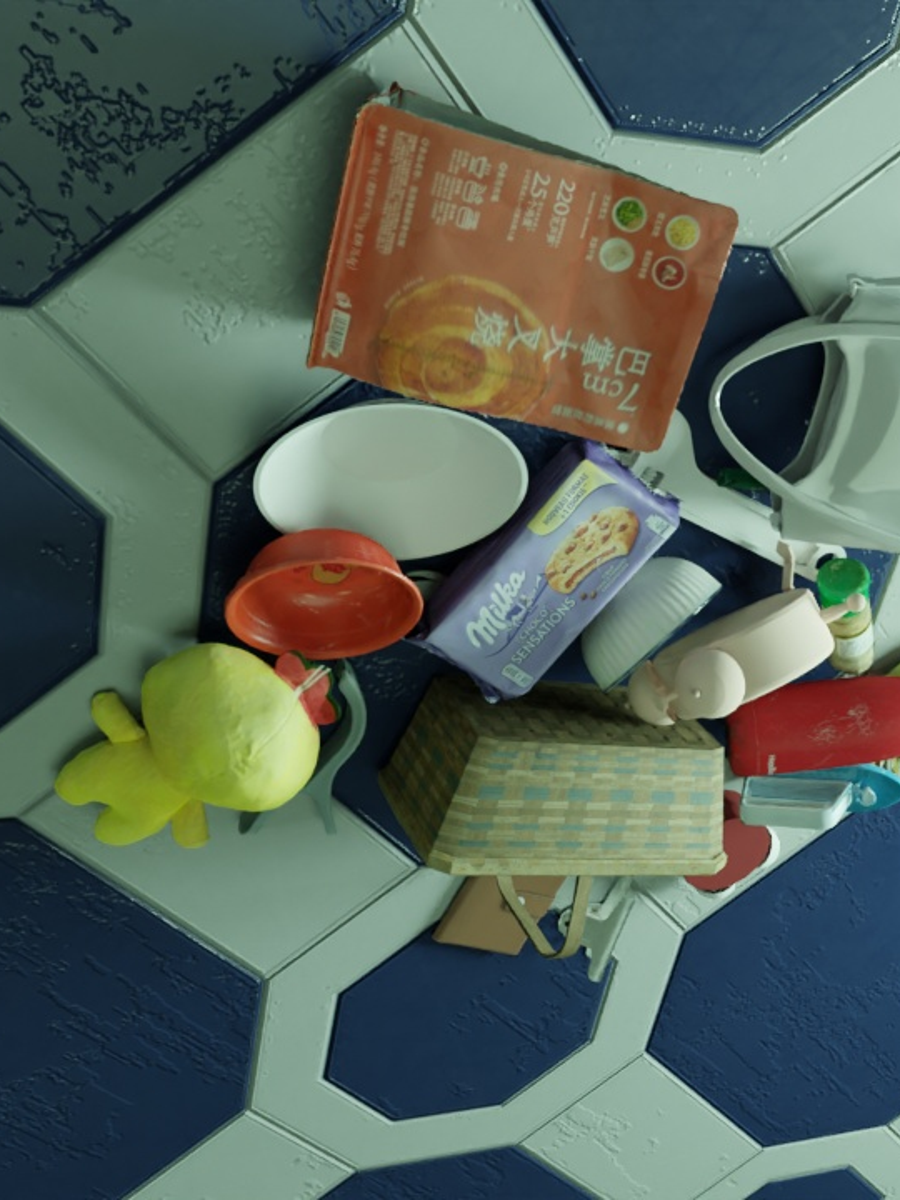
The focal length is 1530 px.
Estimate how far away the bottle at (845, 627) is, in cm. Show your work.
Edge pixels: (841, 556), (850, 676)
Physical size ≈ 9.7 cm
Size in the image = √((850 - 841)² + (676 - 556)²) = 120 px
Depth = focal length × physical size / size in the image = 1530 × 9.7 / 120 = 123.7 cm
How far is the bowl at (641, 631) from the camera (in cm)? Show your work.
Edge pixels: (588, 673), (697, 564)
Physical size ≈ 11.4 cm
Size in the image = √((697 - 588)² + (673 - 564)²) = 154 px
Depth = focal length × physical size / size in the image = 1530 × 11.4 / 154 = 113.3 cm
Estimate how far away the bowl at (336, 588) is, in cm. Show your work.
Edge pixels: (225, 600), (423, 600)
Physical size ≈ 13.4 cm
Size in the image = 423 - 225 = 198 px
Depth = focal length × physical size / size in the image = 1530 × 13.4 / 198 = 103.5 cm
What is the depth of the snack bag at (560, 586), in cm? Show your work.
Edge pixels: (632, 474), (458, 669)
Physical size ≈ 18.4 cm
Size in the image = √((632 - 458)² + (669 - 474)²) = 261 px
Depth = focal length × physical size / size in the image = 1530 × 18.4 / 261 = 107.9 cm
